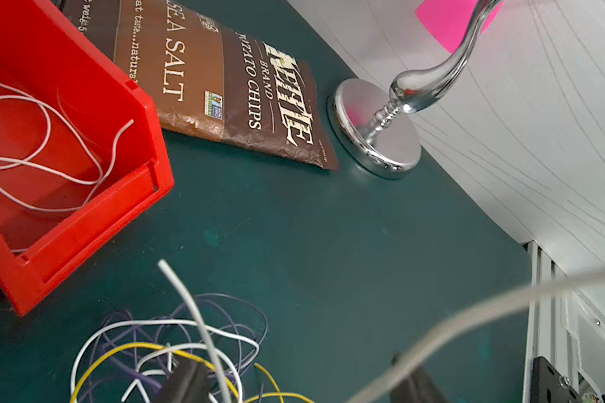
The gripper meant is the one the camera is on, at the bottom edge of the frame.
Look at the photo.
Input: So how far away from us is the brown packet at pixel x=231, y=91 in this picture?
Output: 38.3 cm
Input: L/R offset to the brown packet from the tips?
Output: left: 6.7 cm
